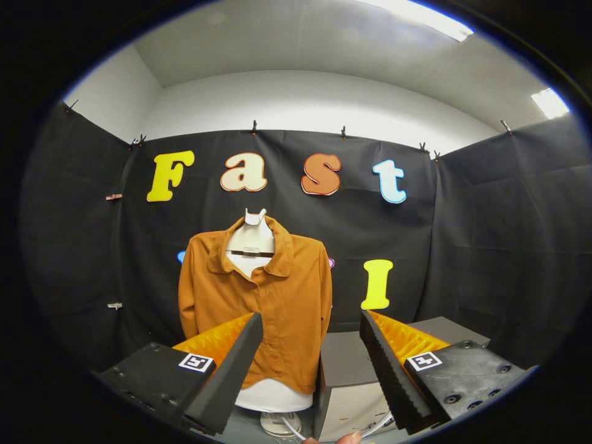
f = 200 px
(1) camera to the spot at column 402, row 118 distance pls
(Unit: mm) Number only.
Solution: 1120
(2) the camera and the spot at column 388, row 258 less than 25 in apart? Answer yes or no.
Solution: no
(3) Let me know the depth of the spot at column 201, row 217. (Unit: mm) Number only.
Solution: 886
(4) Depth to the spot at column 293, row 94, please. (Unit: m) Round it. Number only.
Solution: 1.08
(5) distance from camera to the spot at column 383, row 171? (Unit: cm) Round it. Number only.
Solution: 99
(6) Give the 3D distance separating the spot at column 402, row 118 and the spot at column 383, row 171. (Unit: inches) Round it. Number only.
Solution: 25
